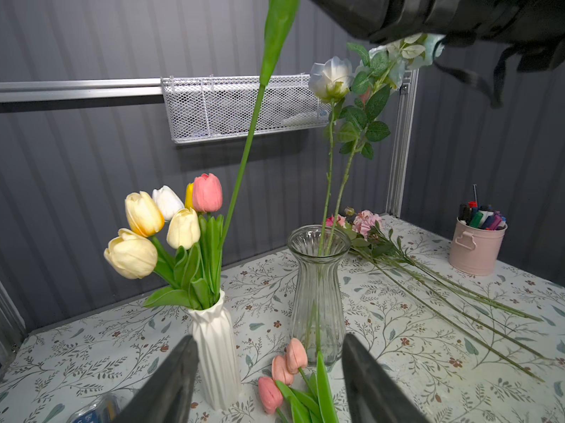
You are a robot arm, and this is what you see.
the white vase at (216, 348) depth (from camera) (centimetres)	32
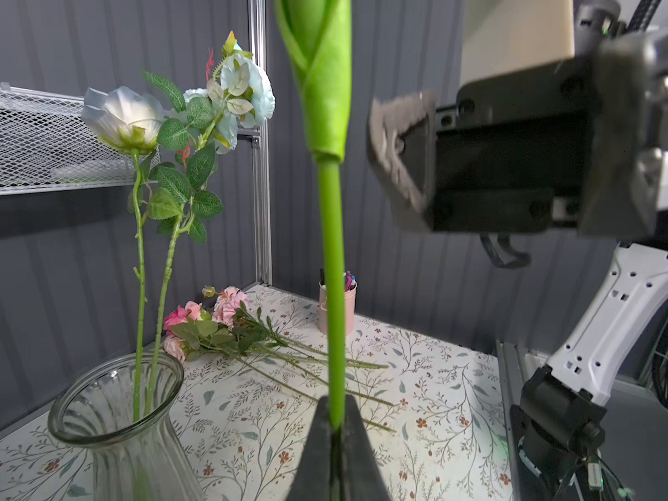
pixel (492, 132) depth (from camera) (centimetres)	12
